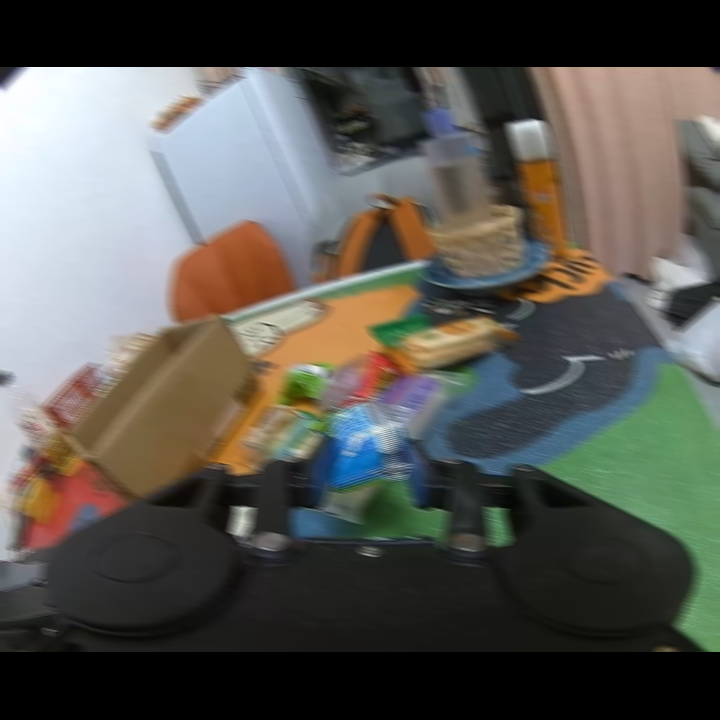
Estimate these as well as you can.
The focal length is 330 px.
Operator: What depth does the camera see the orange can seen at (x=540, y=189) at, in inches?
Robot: Approx. 13.1 inches.
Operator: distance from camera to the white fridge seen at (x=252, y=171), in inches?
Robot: Approx. 40.1 inches.
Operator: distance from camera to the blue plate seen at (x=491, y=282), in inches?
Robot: Approx. 13.0 inches.
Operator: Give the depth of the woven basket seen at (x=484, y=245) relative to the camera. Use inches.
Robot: Approx. 13.2 inches.
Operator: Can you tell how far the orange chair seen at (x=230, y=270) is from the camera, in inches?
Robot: Approx. 45.1 inches.
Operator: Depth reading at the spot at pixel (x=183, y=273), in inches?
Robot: Approx. 43.7 inches.
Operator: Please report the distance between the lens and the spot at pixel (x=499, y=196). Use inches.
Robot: Approx. 93.5 inches.
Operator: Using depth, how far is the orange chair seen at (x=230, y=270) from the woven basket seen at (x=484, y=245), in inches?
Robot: Approx. 41.7 inches.
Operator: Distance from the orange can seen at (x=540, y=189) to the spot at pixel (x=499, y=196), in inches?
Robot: Approx. 98.5 inches.
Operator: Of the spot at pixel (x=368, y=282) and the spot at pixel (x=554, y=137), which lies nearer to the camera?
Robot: The spot at pixel (x=368, y=282).
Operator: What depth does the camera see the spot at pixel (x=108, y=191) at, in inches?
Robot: Approx. 31.7 inches.
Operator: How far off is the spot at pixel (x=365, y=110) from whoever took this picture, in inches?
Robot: Approx. 95.9 inches.
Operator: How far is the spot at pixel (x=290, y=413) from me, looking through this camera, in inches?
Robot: Approx. 12.2 inches.
